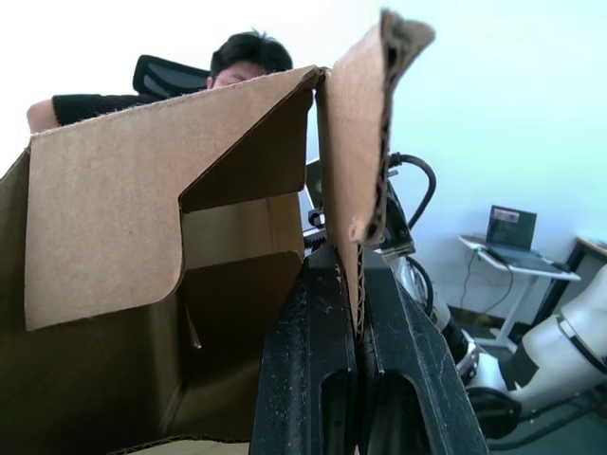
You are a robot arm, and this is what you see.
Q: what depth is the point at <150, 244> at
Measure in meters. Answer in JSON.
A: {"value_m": 0.071}
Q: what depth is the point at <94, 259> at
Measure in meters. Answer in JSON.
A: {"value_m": 0.072}
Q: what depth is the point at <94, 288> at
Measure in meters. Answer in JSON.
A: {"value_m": 0.072}
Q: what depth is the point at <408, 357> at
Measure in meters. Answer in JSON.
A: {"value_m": 0.060}
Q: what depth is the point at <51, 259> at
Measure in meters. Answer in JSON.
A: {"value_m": 0.073}
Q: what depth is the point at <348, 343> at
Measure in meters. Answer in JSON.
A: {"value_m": 0.063}
